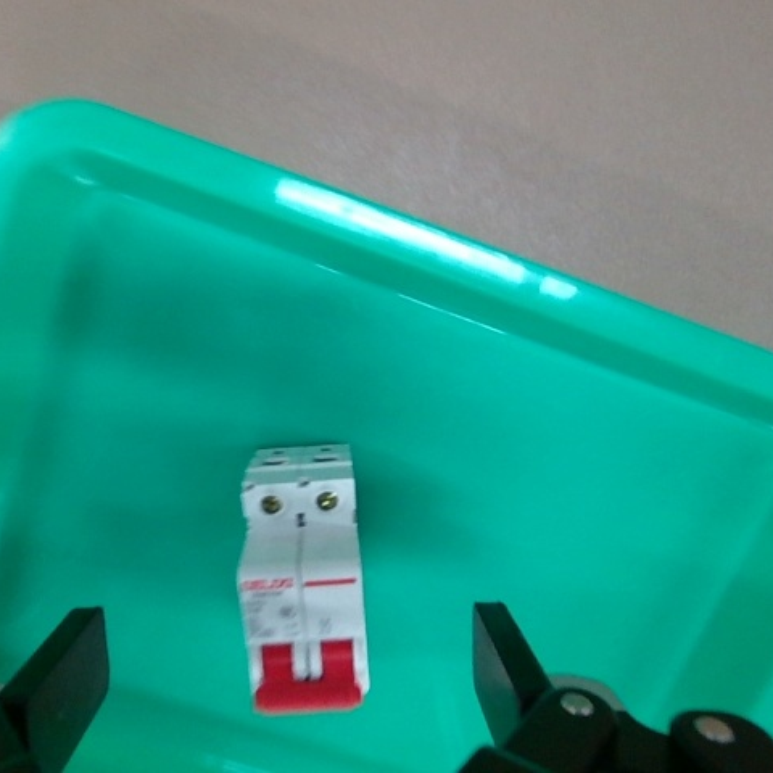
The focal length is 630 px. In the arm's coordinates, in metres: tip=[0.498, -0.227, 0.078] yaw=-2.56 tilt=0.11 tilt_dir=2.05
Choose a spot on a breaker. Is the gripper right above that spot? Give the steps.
Breaker: at (303, 570)
Where the gripper would land: (293, 580)
Gap right in the picture ≈ 0.003 m
Gap up in the picture ≈ 0.003 m
Picture right, in the arm's axes = (cos(yaw), sin(yaw)) = (cos(-2.56), sin(-2.56)) = (-0.836, -0.549)
Picture up, in the arm's axes = (-sin(yaw), cos(yaw)) = (0.549, -0.836)
Move = gap right · picture right + gap up · picture up = 0.003 · (-0.836, -0.549) + 0.003 · (0.549, -0.836) = (-0.001, -0.004) m
Target = tip + move = (0.498, -0.227) + (-0.001, -0.004) = (0.497, -0.231) m
Distance to move = √((-0.001)² + (-0.004)²) = 0.004 m
Lined up (within 0.02 m)? 0.004 < 0.02, so yes
